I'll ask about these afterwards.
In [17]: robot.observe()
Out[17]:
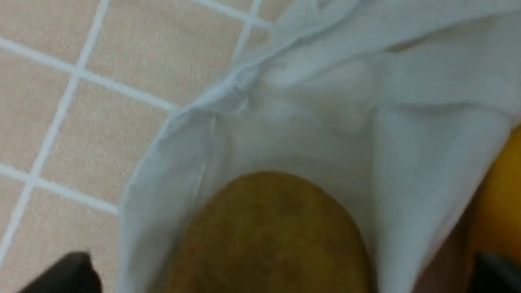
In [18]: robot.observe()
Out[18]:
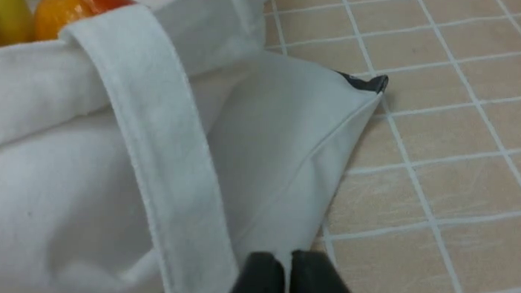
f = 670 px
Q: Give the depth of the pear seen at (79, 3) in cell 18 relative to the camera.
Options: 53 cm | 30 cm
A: 30 cm
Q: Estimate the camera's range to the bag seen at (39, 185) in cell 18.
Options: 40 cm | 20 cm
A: 20 cm
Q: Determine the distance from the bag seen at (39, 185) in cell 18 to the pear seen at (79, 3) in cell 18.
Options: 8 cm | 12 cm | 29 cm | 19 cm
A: 12 cm
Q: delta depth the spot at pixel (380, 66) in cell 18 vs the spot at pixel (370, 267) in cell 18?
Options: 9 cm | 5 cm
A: 9 cm
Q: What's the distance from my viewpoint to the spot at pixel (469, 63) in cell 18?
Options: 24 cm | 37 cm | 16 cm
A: 37 cm
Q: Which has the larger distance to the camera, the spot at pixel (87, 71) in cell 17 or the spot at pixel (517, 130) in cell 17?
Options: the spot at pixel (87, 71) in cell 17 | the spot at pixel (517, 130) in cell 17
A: the spot at pixel (87, 71) in cell 17
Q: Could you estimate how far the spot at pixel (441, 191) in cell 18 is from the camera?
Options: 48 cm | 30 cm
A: 30 cm
